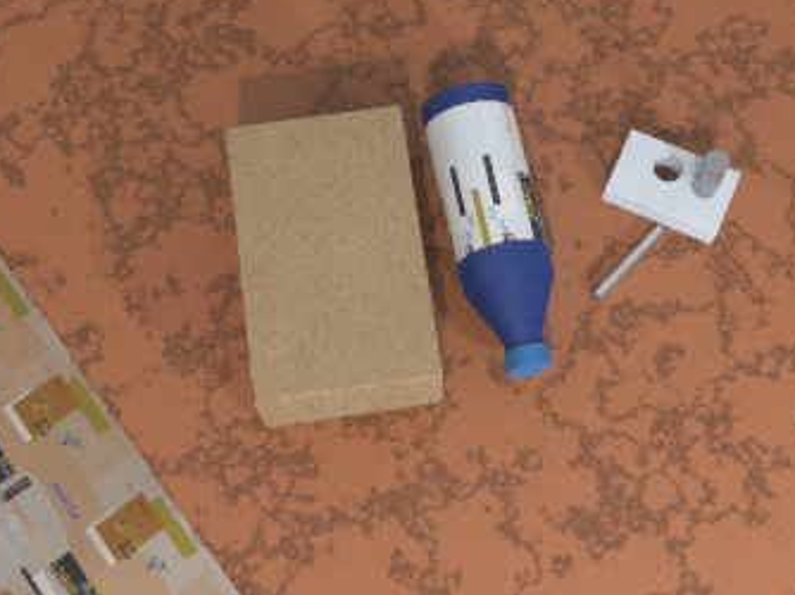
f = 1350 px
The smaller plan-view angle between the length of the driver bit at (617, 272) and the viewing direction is 47°.
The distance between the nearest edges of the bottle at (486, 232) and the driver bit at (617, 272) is 33 mm.
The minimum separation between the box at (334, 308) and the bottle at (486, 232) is 16 mm.
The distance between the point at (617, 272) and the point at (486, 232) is 106 mm.
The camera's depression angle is 72°.
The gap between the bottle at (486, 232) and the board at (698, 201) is 52 mm.
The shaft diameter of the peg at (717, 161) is 17 mm.
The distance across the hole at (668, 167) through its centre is 21 mm.
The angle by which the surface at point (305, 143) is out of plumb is 90°.
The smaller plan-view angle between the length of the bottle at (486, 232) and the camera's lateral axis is 79°.
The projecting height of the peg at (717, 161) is 45 mm.
